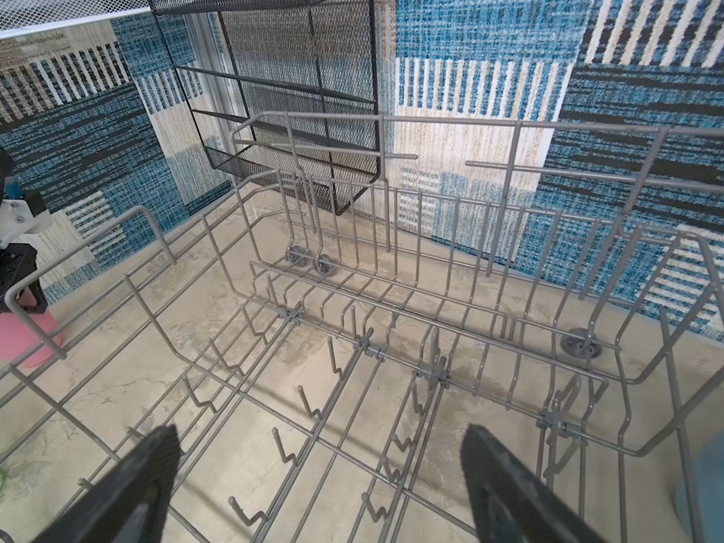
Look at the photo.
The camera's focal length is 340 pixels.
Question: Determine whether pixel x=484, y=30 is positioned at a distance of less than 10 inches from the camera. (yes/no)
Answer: no

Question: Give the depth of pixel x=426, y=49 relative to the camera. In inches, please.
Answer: 17.6 inches

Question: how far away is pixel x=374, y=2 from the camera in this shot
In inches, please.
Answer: 17.6 inches

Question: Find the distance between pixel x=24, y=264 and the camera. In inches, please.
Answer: 12.8 inches

